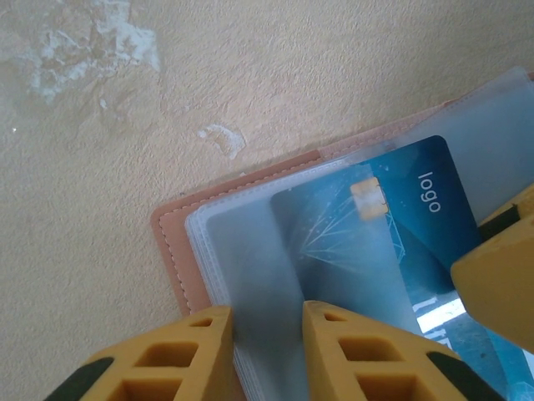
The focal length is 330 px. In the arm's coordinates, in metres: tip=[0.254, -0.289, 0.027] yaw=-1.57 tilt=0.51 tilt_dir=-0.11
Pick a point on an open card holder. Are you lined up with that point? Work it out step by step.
Open card holder: pixel (171, 242)
Going straight down, the gripper lands at: (266, 317)
Offset right in the image ≈ -0.030 m
Offset up in the image ≈ 0.020 m
Image right, in the arm's axes = (cos(yaw), sin(yaw)) = (cos(-1.57), sin(-1.57)) = (0.001, -1.000)
Image up, in the arm's axes = (-sin(yaw), cos(yaw)) = (1.000, 0.001)
Move = offset right × image right + offset up × image up = -0.030 × (0.001, -1.000) + 0.020 × (1.000, 0.001) = (0.020, 0.030) m
Target = tip + move = (0.254, -0.289) + (0.020, 0.030) = (0.274, -0.259) m
Length of the move = √(0.020² + 0.030²) = 0.036 m
Lined up (within 0.02 m)? 0.036 ≥ 0.02, so no
